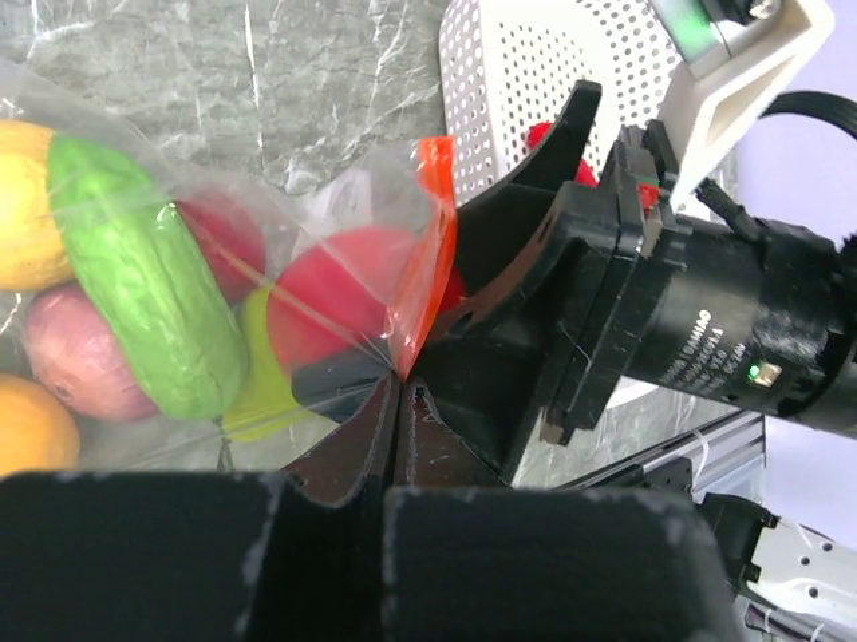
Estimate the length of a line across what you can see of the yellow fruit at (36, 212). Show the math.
True size ~ 7.8 cm
Opposite edges: (36, 126), (36, 289)
Size in pixels = 289 - 126 = 163 px
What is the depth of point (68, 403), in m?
0.240
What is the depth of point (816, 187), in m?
0.628
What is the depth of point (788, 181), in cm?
65.1
